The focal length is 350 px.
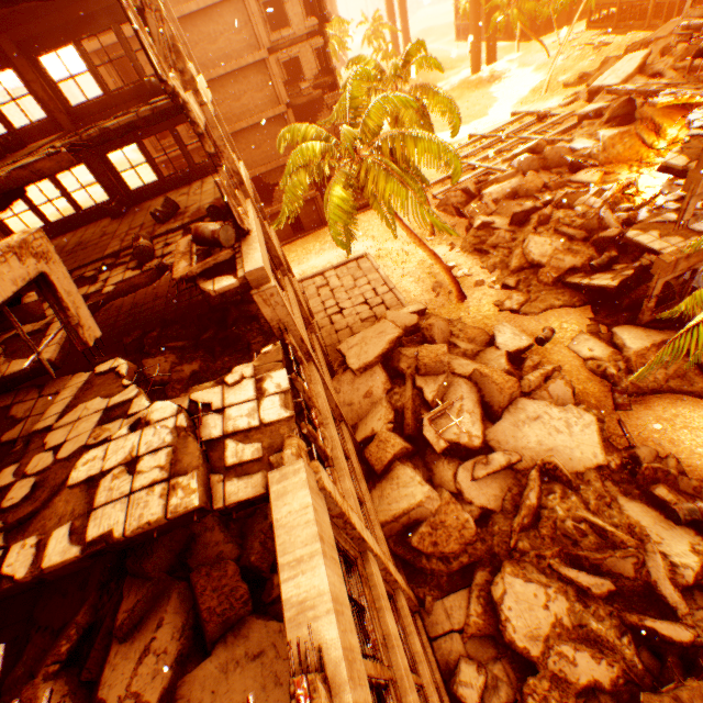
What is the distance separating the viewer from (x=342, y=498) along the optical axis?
17.1 feet

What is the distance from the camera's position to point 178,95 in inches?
276

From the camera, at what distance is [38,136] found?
12688mm

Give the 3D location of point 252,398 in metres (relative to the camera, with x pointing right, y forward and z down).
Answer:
(-1.64, 5.81, 0.77)

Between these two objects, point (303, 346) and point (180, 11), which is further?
point (180, 11)

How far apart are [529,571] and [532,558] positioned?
38 cm

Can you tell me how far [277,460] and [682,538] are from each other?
11688 mm

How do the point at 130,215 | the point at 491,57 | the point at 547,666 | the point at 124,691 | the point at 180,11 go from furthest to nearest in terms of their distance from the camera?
the point at 491,57
the point at 180,11
the point at 130,215
the point at 547,666
the point at 124,691

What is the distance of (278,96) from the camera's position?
80.6 ft

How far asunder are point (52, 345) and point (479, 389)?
1310cm

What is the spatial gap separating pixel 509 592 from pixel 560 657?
1661mm

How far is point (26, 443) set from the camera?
6.68 meters

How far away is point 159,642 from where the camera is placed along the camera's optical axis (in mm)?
5055

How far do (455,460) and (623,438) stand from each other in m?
6.58

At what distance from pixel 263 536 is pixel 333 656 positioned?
365 centimetres

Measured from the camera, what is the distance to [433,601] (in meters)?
10.4

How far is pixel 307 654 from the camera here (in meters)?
2.61

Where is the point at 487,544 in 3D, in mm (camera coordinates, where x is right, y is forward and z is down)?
(4107, 10641, 5836)

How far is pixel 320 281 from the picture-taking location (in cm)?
2433

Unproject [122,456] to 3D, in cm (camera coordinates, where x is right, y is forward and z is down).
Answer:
(-337, 517, 154)

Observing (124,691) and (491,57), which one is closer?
(124,691)

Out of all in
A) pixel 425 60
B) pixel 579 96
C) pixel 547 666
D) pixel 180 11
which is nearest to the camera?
pixel 547 666

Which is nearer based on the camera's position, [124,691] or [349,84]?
[124,691]
